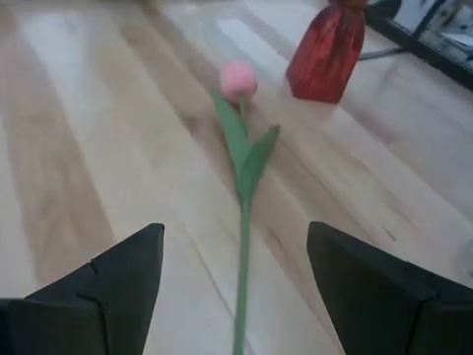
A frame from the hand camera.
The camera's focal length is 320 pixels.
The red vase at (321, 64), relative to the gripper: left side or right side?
right

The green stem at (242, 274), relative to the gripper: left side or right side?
right

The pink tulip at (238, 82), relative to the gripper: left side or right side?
right

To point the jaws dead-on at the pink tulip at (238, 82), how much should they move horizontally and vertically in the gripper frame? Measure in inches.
right: 0.8 in and up: 1.4 in

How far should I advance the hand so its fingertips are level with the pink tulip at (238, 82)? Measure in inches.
8.5 in

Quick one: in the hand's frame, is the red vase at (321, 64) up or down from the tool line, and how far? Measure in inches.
up: 2.0 in

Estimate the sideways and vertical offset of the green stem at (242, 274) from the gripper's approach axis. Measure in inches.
right: 0.5 in and down: 2.7 in

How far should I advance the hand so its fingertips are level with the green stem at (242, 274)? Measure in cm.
6.7 cm

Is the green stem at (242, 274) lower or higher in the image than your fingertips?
lower

